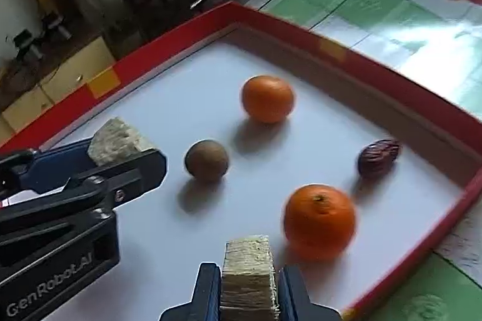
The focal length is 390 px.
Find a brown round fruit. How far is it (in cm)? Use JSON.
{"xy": [205, 160], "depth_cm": 21.1}
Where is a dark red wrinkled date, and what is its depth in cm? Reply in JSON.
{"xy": [376, 160], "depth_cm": 19.1}
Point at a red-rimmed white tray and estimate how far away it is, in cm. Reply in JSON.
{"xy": [177, 86], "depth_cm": 30.4}
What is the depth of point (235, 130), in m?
0.25
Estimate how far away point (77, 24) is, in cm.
171.3
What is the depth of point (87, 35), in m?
1.60
